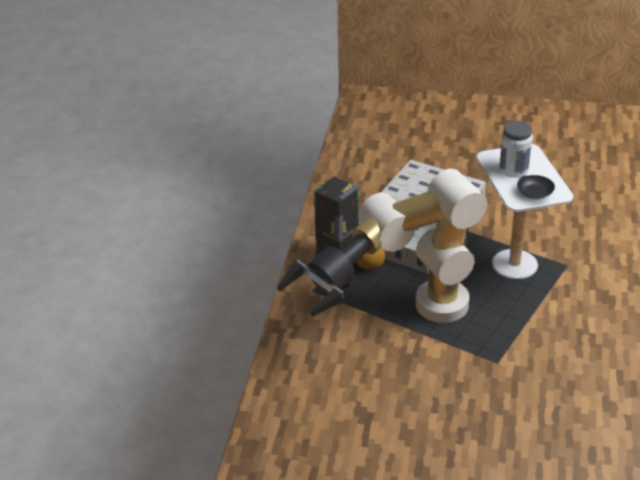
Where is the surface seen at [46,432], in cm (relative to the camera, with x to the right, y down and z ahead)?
(-72.0, 50.7, 313.3)

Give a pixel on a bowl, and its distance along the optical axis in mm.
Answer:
(536, 186), 2482 mm

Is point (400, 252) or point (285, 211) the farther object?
point (285, 211)

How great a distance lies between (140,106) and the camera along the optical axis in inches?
173.30

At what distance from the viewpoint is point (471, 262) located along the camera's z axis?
8.084ft

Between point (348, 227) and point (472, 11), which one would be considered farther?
point (472, 11)

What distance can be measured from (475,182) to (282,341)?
0.66 meters

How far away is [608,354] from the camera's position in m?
2.44

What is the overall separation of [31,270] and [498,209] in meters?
1.56

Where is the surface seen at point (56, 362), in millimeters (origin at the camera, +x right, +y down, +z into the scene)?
(-740, 344, 3341)

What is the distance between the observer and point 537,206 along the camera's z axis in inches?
95.93

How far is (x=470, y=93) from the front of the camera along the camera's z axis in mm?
3259

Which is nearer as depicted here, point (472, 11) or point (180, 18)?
point (472, 11)

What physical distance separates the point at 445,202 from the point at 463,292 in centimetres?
26.9

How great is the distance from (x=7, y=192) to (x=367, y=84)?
139.4cm

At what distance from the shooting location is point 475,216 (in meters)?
2.39

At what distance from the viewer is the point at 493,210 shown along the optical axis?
9.315ft

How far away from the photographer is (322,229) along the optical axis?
2.63 metres

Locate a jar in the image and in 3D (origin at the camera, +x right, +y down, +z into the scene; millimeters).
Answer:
[515,149], at (405, -187, 2464)
